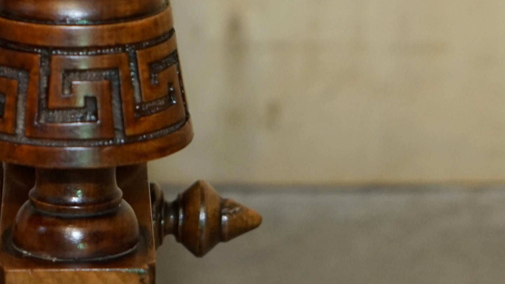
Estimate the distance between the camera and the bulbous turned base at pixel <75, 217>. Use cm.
78
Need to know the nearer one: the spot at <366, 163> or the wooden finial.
wooden finial
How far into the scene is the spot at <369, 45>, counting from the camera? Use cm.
125
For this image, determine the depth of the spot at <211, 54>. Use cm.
125
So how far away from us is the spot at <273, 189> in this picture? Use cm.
126
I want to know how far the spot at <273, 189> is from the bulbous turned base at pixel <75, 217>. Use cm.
50
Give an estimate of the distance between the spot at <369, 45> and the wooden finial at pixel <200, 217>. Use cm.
43
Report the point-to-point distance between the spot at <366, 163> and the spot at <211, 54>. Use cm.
12
